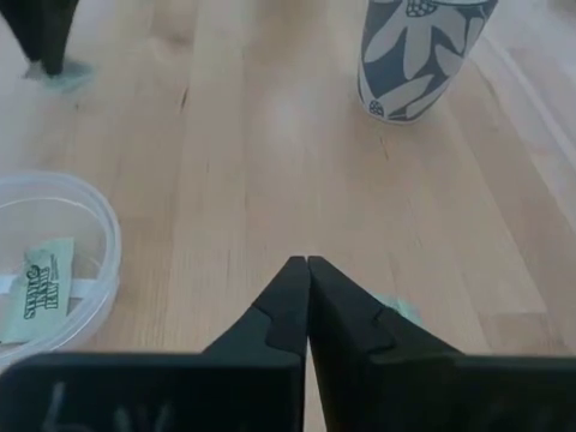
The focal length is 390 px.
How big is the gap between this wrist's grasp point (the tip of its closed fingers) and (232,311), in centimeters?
12.9

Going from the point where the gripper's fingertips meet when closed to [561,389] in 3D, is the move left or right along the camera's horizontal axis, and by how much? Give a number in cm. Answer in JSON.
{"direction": "right", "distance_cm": 1.9}

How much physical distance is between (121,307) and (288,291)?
174 millimetres

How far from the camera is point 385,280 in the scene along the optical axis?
0.25m

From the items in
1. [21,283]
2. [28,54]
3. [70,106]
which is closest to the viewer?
[21,283]

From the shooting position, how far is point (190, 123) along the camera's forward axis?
0.32 m

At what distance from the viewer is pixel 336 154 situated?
0.31 m

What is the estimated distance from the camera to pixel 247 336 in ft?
0.21

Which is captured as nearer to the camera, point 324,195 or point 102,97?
point 324,195

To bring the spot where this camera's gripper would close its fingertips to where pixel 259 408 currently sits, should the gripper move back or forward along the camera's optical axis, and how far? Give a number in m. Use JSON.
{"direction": "back", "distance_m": 0.075}

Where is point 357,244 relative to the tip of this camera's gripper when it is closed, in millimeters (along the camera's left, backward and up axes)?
(-41, -154, 0)

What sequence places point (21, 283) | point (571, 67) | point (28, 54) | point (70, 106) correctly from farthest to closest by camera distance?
point (571, 67) > point (70, 106) > point (28, 54) > point (21, 283)

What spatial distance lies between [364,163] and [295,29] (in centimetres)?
19.7

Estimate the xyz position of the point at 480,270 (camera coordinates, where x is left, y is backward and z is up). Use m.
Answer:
(-0.127, -0.262, -0.036)

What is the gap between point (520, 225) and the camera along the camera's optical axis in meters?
0.29

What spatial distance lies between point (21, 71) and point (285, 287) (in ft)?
1.23

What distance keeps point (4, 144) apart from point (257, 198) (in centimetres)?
19.9

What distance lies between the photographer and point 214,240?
9.99 inches

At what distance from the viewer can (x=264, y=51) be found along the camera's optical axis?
384 mm

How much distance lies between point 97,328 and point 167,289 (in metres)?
0.04

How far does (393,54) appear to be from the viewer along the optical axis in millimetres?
284

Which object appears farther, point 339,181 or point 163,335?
point 339,181

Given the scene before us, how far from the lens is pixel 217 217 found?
26.4cm

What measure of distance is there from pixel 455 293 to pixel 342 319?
204mm

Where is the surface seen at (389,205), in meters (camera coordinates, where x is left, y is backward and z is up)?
(-0.073, -0.286, 0.007)

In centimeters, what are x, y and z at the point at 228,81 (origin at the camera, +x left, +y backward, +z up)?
(5.5, -35.2, 12.4)
